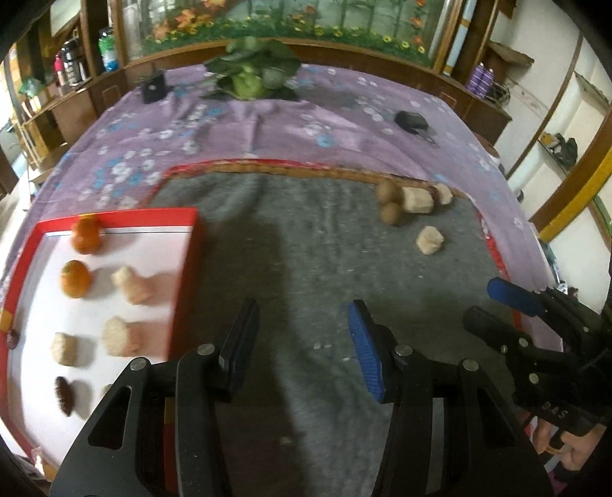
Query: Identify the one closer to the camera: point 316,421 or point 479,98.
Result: point 316,421
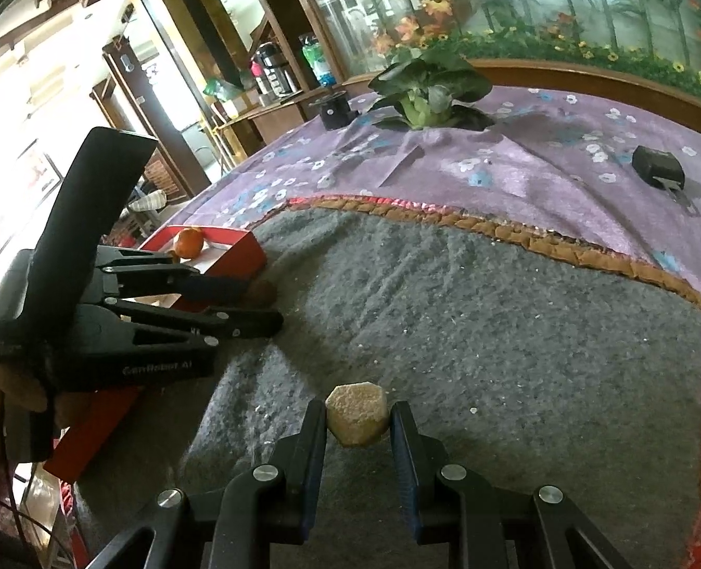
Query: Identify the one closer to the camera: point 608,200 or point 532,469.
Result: point 532,469
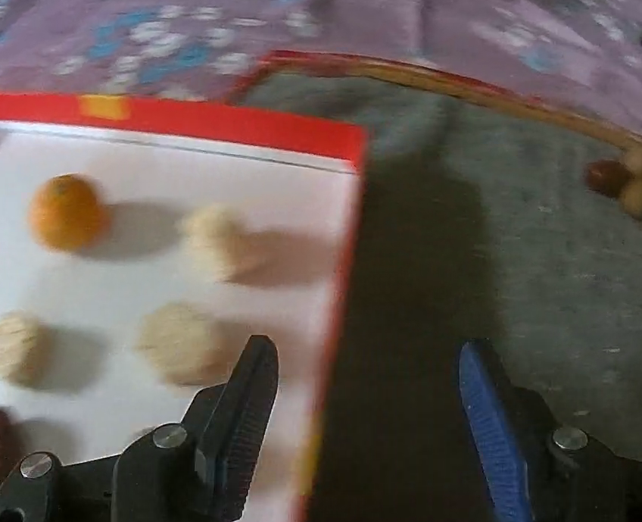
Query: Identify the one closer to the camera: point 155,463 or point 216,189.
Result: point 155,463
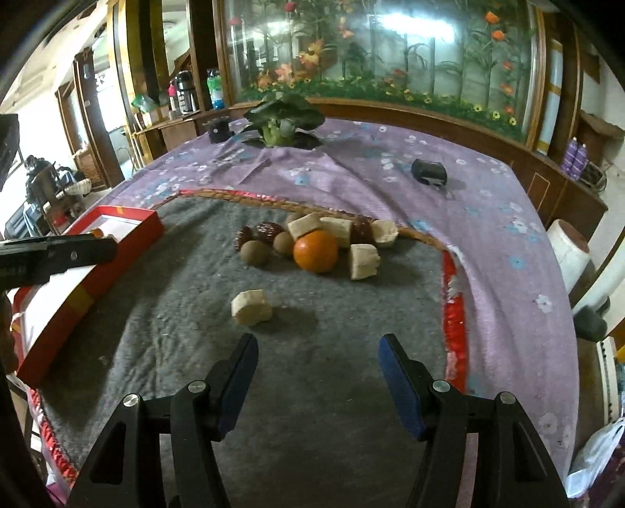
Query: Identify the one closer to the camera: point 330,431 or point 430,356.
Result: point 330,431
